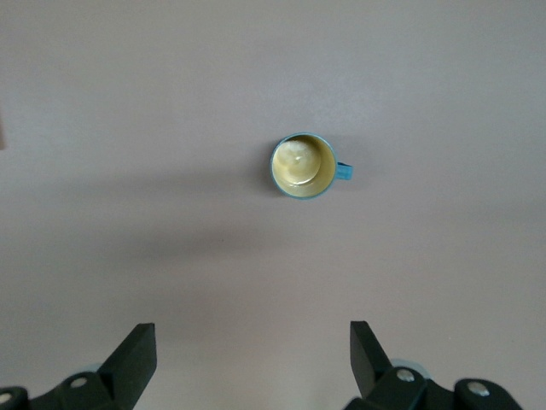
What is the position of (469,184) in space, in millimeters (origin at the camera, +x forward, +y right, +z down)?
(506, 300, -34)

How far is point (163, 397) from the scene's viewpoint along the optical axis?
0.570 m

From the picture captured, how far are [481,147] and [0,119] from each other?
0.707m

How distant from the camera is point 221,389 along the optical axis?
0.571 m

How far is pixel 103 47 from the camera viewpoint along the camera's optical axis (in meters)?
0.453

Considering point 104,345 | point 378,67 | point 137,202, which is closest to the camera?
point 378,67

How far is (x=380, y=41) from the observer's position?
0.460 metres

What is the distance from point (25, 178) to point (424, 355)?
27.70 inches

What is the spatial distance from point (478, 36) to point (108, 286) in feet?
2.193

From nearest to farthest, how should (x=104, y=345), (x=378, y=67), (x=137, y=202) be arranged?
1. (x=378, y=67)
2. (x=137, y=202)
3. (x=104, y=345)

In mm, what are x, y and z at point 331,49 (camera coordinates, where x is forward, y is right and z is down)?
(461, 79, -220)

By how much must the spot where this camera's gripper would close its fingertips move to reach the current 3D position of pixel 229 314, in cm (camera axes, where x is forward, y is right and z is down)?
(37.8, -6.5, 11.8)

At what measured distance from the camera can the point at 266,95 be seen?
472mm

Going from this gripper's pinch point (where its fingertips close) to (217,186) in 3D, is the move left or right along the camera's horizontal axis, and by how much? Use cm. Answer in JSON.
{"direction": "left", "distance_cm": 7.7}

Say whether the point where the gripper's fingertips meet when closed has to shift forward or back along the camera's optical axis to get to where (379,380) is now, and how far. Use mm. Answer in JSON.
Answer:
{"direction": "back", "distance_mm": 57}

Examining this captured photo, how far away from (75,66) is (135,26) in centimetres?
10.2

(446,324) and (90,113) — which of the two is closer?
(90,113)

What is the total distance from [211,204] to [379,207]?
0.258 m

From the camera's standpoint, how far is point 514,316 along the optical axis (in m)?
0.555

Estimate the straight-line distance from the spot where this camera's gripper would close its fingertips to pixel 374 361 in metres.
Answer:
0.067

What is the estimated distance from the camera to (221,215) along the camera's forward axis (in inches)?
19.97

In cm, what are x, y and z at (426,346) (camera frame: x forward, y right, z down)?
(56.3, 25.9, 24.0)

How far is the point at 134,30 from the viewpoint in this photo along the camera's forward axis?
0.450 m

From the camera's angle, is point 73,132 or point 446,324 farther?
point 446,324

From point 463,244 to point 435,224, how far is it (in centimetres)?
6.0

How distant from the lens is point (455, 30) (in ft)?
1.506

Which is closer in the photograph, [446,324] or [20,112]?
[20,112]
